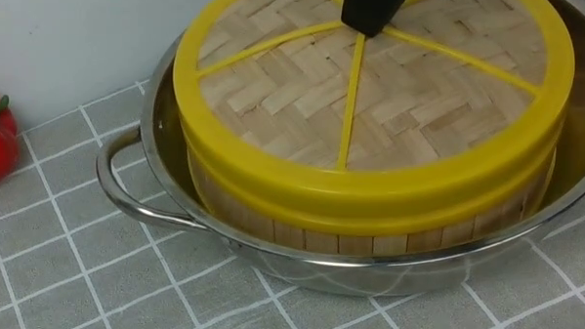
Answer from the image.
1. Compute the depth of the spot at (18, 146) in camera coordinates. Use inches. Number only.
23.9
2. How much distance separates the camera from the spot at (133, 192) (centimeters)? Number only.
58.5
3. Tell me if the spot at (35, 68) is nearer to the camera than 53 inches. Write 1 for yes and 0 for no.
1
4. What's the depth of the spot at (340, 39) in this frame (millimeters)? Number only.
492
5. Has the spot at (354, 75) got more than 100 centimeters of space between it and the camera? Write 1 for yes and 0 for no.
0
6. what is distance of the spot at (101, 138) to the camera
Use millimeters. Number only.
629
